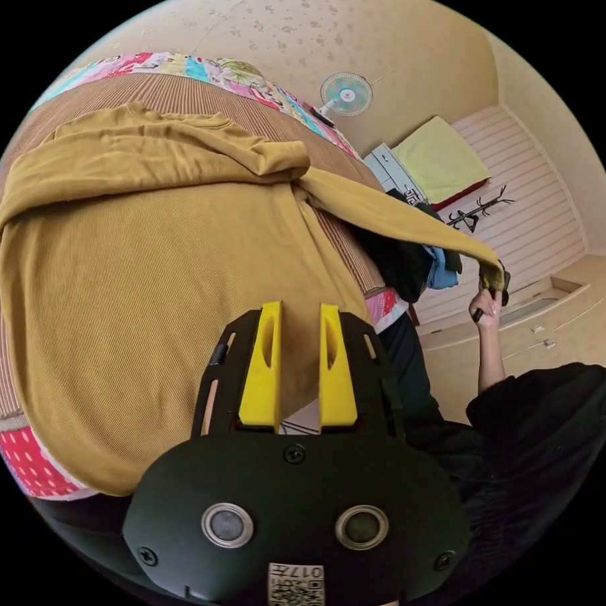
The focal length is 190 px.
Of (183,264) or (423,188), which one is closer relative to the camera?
(183,264)

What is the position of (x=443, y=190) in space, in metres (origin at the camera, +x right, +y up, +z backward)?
(1.775, 1.446, -1.724)

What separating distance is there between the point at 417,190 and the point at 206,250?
2590 mm

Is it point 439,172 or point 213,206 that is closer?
point 213,206

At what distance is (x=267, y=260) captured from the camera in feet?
0.72

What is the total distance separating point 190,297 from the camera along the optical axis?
14.6 centimetres

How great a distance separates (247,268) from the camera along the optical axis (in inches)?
7.71

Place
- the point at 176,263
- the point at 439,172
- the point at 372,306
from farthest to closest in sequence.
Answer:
the point at 439,172 > the point at 372,306 > the point at 176,263

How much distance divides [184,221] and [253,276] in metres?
0.10

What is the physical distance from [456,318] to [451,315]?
4.30 inches

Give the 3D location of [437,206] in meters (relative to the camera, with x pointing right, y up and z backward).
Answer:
(1.837, 1.333, -1.965)

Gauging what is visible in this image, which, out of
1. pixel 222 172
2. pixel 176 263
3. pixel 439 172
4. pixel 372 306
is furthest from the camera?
pixel 439 172

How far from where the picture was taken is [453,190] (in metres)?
1.63

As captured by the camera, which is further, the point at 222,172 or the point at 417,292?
the point at 417,292

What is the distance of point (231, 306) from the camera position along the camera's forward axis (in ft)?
0.56

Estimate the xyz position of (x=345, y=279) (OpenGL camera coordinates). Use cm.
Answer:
(6.9, 3.9, -29.9)

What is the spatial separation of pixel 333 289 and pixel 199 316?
0.19m

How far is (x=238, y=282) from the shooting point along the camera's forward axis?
0.601ft

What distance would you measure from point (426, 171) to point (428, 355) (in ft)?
7.52

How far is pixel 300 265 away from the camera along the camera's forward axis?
0.832ft

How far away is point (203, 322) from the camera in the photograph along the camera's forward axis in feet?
0.48

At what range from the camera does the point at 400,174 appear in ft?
6.20

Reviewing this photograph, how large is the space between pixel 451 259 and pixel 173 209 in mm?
852
